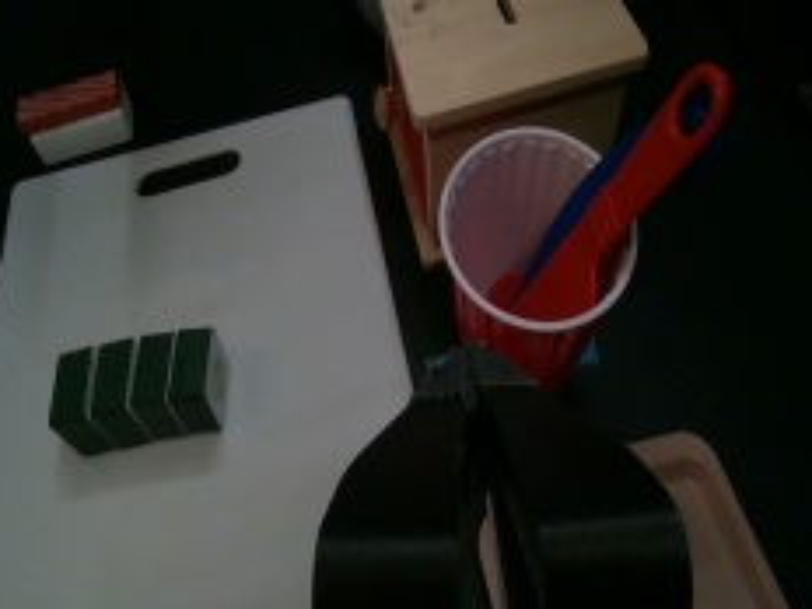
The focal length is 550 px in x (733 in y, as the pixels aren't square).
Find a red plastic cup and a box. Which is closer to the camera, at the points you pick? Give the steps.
Red plastic cup: at (498, 204), depth ≈ 32.7 cm
Box: at (502, 15), depth ≈ 36.2 cm
Depths: 32.7 < 36.2
Closer: red plastic cup
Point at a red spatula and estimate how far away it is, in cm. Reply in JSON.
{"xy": [568, 285], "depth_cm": 28.6}
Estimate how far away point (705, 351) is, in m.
0.38
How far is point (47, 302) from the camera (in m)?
0.39
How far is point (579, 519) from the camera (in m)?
0.07
